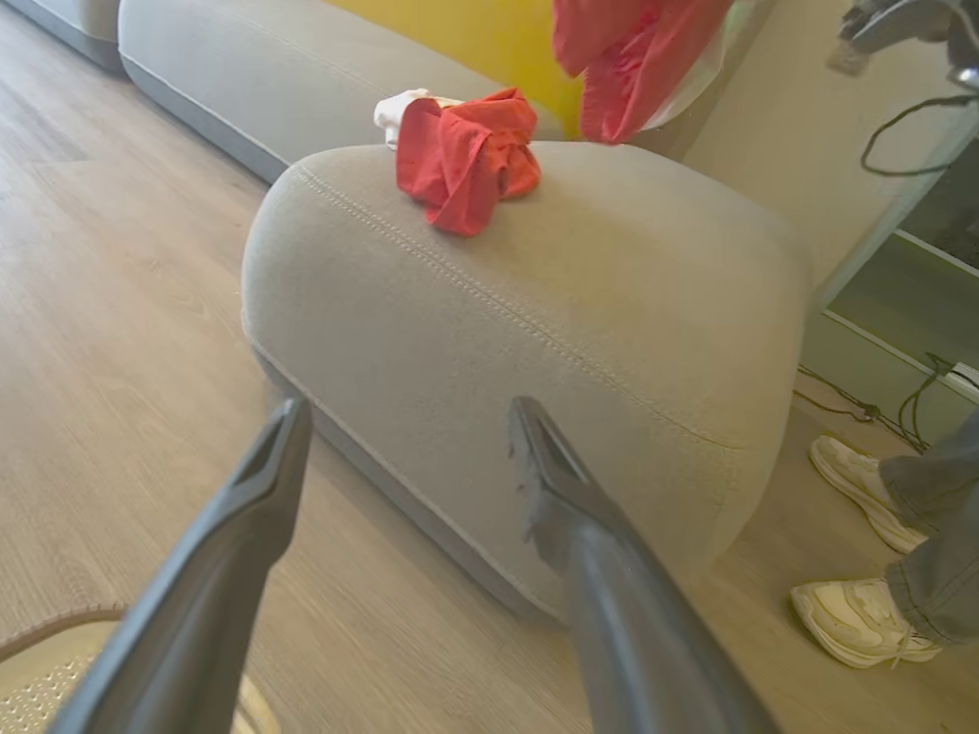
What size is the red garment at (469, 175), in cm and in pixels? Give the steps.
Actual size ≈ 11.7 cm
Edges: (461, 104), (476, 233)
Apparent size = √((476 - 461)² + (233 - 104)²) = 130 px
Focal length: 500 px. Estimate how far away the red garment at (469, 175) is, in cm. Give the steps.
Distance from the camera = focal length × actual size / apparent size = 500 × 11.7 / 130 = 45.0 cm
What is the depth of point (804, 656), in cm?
65.6
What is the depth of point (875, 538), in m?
0.893
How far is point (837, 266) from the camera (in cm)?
147.8
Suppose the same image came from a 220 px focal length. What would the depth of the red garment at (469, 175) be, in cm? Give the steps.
Distance from the camera = focal length × actual size / apparent size = 220 × 11.7 / 130 = 19.8 cm
